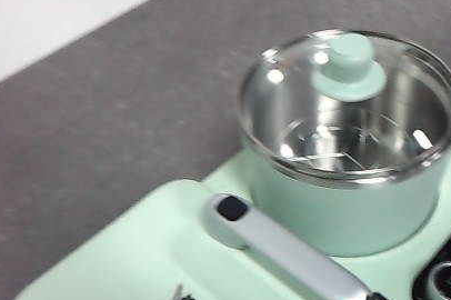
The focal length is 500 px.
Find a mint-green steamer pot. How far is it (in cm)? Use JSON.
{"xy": [324, 92], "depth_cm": 34.2}
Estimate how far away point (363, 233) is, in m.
0.353
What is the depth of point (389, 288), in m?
0.360
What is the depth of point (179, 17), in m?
0.712
